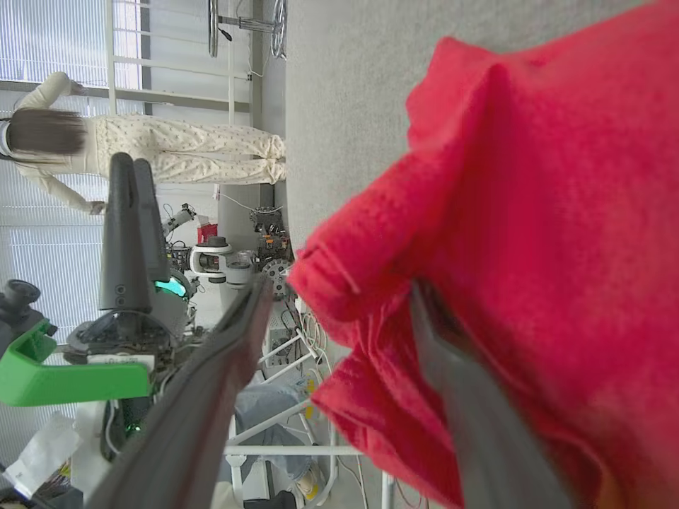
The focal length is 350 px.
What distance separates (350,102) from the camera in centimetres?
25.6

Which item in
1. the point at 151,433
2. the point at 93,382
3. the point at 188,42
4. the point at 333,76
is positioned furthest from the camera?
the point at 188,42

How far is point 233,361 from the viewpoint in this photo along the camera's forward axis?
0.247ft

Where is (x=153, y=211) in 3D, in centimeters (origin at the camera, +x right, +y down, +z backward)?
(-10.7, -2.5, -19.5)

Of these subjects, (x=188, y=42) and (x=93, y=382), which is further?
(x=188, y=42)

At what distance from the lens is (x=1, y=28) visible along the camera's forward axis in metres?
2.04

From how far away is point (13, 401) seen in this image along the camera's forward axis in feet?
0.55

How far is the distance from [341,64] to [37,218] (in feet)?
9.43

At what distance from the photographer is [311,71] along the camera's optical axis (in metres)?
0.35

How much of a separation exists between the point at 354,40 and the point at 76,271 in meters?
2.89

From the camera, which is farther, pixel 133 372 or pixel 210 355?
pixel 133 372

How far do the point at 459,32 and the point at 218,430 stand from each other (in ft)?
0.54

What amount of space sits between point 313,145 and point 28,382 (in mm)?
288

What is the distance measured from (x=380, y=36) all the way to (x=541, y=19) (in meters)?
0.12

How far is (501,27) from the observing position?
12.3 centimetres

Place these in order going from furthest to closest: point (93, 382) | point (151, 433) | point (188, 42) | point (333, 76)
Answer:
1. point (188, 42)
2. point (333, 76)
3. point (93, 382)
4. point (151, 433)

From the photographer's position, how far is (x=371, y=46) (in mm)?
219

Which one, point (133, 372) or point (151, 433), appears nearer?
point (151, 433)

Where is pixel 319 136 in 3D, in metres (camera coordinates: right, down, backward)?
(-0.019, -0.114, -0.331)

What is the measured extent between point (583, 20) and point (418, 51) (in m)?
0.09

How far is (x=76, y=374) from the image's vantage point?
17.5 cm

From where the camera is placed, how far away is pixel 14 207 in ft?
7.20

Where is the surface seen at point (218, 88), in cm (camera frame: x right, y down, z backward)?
(-95.1, -131.3, -268.5)
